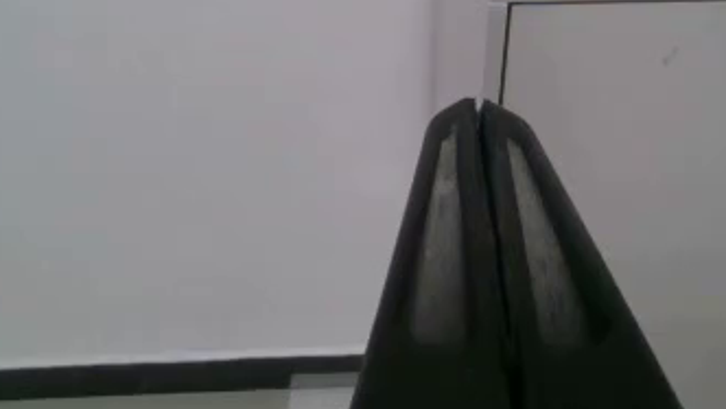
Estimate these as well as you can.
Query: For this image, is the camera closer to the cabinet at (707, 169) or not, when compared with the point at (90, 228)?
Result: Yes.
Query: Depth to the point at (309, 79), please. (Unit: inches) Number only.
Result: 23.9
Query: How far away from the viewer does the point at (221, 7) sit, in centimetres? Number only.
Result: 56.5
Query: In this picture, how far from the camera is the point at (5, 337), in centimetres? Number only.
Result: 83.5
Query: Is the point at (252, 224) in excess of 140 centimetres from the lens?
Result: No.
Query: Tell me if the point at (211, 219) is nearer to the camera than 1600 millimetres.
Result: Yes.
